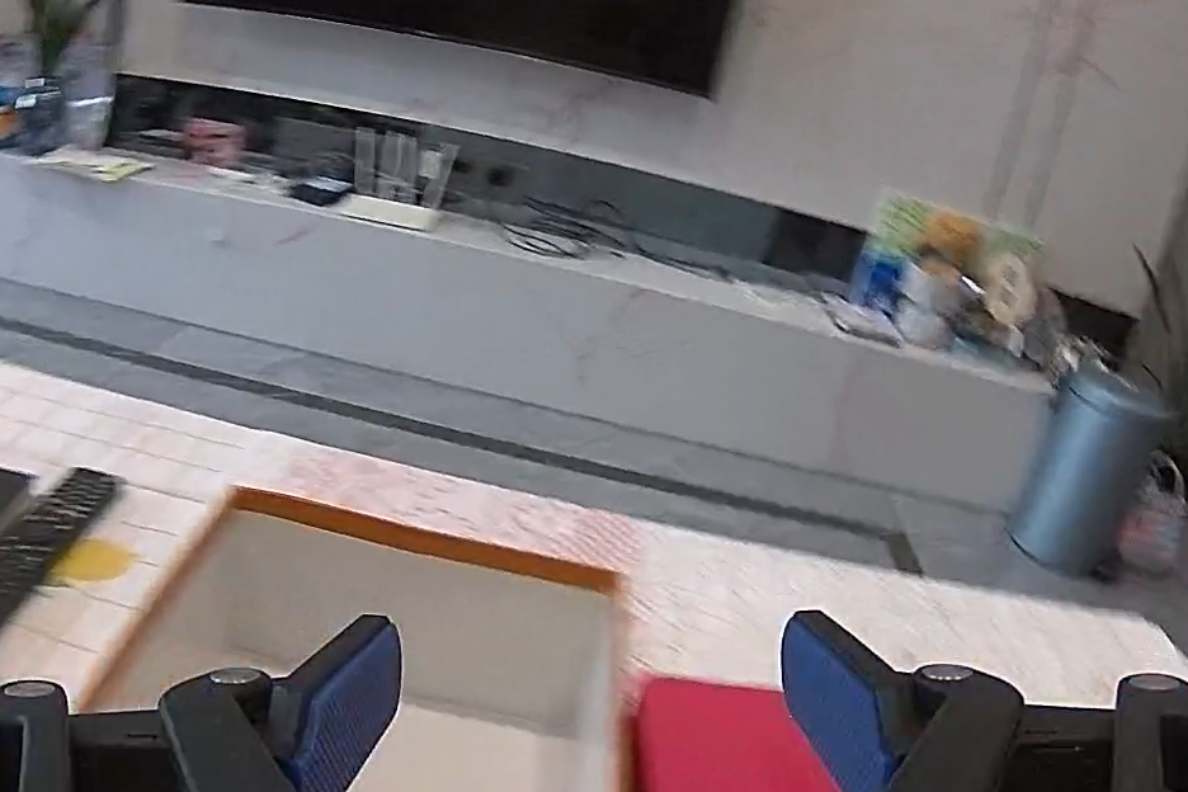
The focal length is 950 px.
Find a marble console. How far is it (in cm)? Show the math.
Position in the image: (618, 340)
Endpoints: (409, 373), (446, 217)
Apparent size = √((446 − 409)² + (373 − 217)²) = 160 px
Actual size ≈ 31.5 cm
Distance = focal length × actual size ÷ apparent size = 950 × 31.5 ÷ 160 = 187.0 cm
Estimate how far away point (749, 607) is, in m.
0.676
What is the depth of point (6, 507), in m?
0.541
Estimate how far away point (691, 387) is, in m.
1.854
